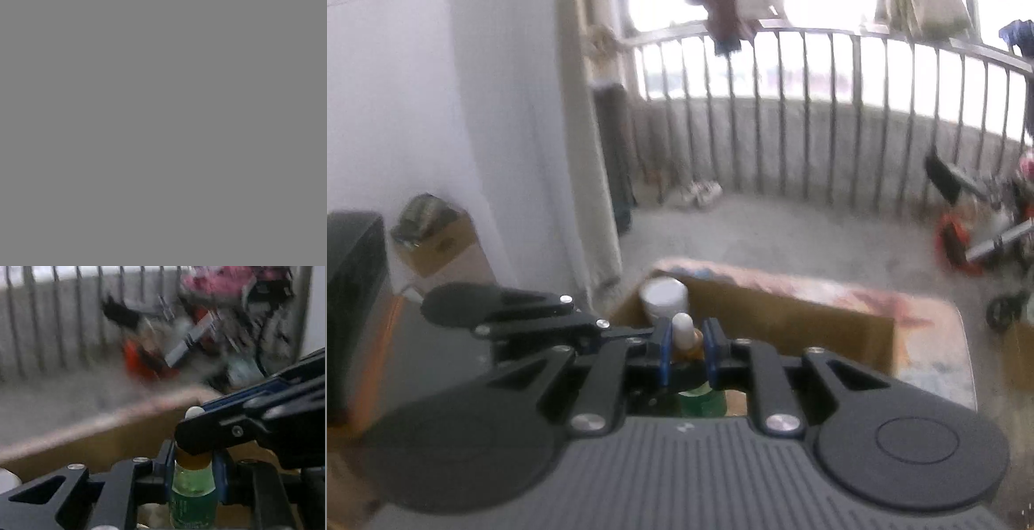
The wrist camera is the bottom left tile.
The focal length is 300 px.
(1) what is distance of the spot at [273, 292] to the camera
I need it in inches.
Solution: 55.1
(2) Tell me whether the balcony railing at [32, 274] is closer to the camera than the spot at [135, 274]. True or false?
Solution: true
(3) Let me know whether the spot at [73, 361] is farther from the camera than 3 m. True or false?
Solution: false
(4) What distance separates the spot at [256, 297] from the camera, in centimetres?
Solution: 135.2
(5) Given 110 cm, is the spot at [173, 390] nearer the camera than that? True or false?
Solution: false
